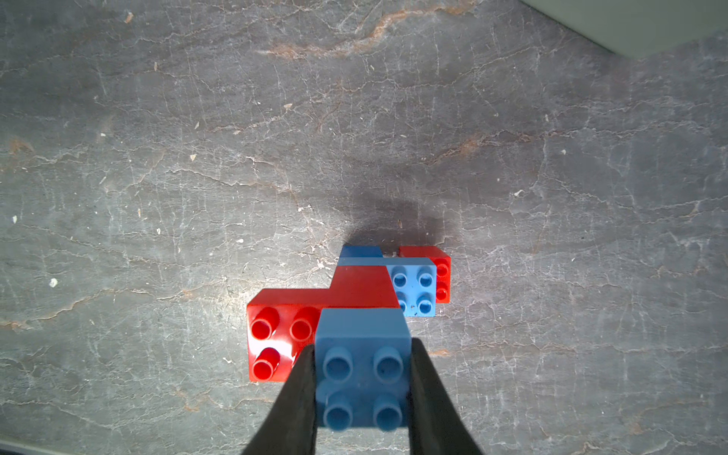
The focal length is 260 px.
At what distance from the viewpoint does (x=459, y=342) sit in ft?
0.746

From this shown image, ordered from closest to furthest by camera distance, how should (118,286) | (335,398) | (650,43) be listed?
(335,398) < (650,43) < (118,286)

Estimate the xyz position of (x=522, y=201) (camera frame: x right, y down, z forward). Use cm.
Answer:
(13.8, -1.5, 21.5)

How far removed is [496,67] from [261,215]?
0.223 meters

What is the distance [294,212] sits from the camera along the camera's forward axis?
0.217 metres

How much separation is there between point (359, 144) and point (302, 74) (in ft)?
0.227

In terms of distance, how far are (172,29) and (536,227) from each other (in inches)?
13.23

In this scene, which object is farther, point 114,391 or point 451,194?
point 114,391

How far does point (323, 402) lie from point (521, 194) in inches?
8.33

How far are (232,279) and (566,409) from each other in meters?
0.322

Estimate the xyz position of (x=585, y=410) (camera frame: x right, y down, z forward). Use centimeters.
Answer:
(20.8, 16.2, 23.3)

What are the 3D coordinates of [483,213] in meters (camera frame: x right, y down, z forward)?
(0.106, -0.006, 0.216)

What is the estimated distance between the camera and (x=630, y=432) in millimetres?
234

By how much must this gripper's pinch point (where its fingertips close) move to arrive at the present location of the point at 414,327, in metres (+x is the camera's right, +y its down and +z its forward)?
(0.049, 0.038, 0.131)

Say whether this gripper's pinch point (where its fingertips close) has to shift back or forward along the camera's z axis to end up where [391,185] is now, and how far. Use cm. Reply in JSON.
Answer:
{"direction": "forward", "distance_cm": 11.9}

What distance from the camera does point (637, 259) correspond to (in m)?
0.219

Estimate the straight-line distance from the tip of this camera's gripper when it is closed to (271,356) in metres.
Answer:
0.040

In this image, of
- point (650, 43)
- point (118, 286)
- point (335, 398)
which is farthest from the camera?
point (118, 286)

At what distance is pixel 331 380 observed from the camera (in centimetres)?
8.1

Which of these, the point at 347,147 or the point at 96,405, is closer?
the point at 347,147

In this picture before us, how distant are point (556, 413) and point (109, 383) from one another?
412 millimetres

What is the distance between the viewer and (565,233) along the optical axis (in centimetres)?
21.7

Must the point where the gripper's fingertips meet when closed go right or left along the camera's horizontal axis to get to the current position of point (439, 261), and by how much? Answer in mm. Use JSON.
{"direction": "right", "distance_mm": 58}

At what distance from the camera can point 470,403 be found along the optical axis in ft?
0.763

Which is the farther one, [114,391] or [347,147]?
[114,391]

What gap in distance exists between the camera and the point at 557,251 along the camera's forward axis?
0.219m

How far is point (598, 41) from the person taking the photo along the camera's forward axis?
197 millimetres
